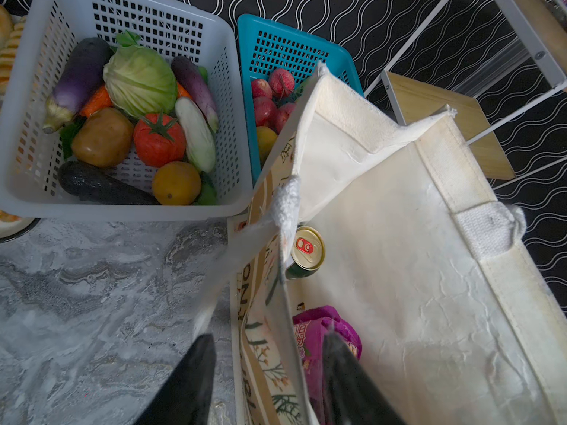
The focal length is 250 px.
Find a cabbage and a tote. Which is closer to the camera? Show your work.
Cabbage: pixel (139, 77), depth ~ 34.8 cm
Tote: pixel (474, 359), depth ~ 23.2 cm
Comparison: 23.2 < 34.8
Answer: tote
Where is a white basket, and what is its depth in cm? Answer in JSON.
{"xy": [181, 30], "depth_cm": 43.5}
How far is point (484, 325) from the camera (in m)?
0.227
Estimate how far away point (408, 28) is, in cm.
54.7
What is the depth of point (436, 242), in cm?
24.5
